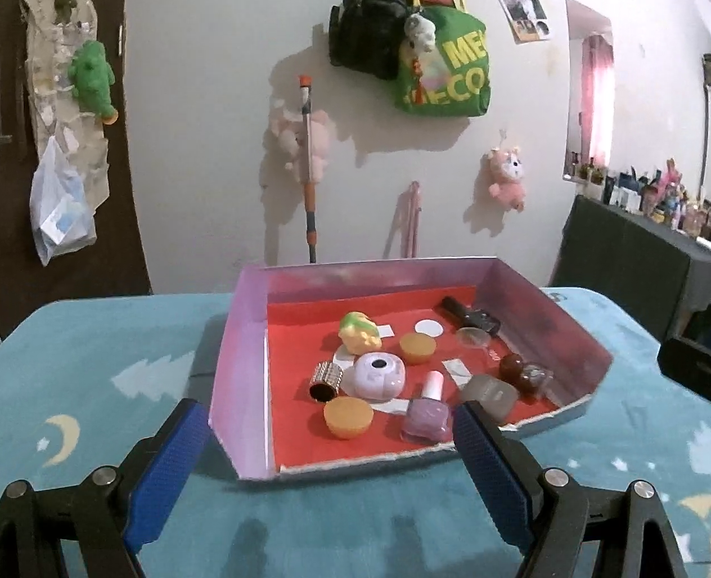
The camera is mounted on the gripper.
Say the depth of the yellow-green toy at [359, 332]. A rough figure will do. Tell me briefly. 33 centimeters from the camera.
Taking 9 centimeters as the threshold, is pixel [224, 477] beyond it from the camera? (yes/no) Yes.
Any idea how far the yellow-green toy at [359, 332] is from pixel [434, 502]? A rough figure will do. Answer in a sentence. The distance is about 17 centimeters.
What's the camera depth reading for the dark red bottle at [514, 371]? A rough figure will do. Tell me briefly. 30 centimeters, roughly.
Tell me the distance from the viewpoint to the lilac round case at [379, 375]. A rough figure will do. Answer in a sentence. The camera is 28 centimeters from the lilac round case at [379, 375].
Nearer to camera: pixel [434, 502], or the glittery cylinder at [324, 381]? Answer in a sentence. The closer one is pixel [434, 502].
What's the distance from my viewpoint to the red floor at [293, 349]? A rough figure will do. Tell me briefly. Roughly 35 centimeters from the viewpoint.
